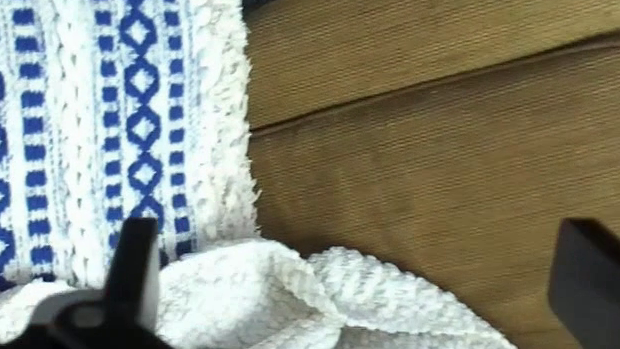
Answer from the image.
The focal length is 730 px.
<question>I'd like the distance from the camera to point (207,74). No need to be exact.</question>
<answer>approximately 68 centimeters</answer>
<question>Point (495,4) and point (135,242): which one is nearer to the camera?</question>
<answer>point (135,242)</answer>
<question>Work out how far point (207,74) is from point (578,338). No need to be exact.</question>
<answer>approximately 55 centimeters</answer>
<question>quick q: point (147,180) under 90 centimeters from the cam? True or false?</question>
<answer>true</answer>
